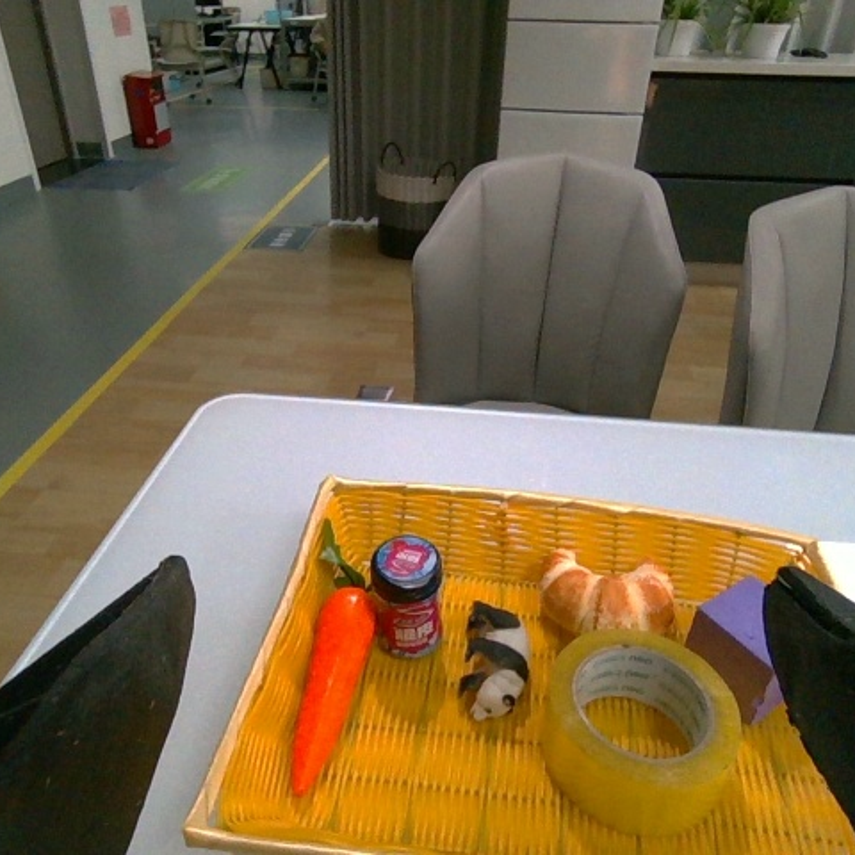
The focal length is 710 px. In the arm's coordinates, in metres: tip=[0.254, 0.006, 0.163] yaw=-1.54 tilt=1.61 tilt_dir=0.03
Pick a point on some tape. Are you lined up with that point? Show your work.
Tape: at (629, 795)
Where the gripper would land if lowered straight down: below the image
Error right in the image ≈ 0.120 m
Error up in the image ≈ 0.165 m
Image right, in the arm's axes = (cos(yaw), sin(yaw)) = (cos(-1.54), sin(-1.54)) = (0.031, -1.000)
Image up, in the arm's axes = (-sin(yaw), cos(yaw)) = (1.000, 0.031)
Move = error right * image right + error up * image up = 0.120 * (0.031, -1.000) + 0.165 * (1.000, 0.031) = (0.169, -0.115) m
Goal = tip + move = (0.254, 0.006) + (0.169, -0.115) = (0.423, -0.109) m
Distance to move = sqrt(0.169^2 + (-0.115)^2) = 0.204 m
Lined up (within 0.02 m)? 0.204 >= 0.02, so no
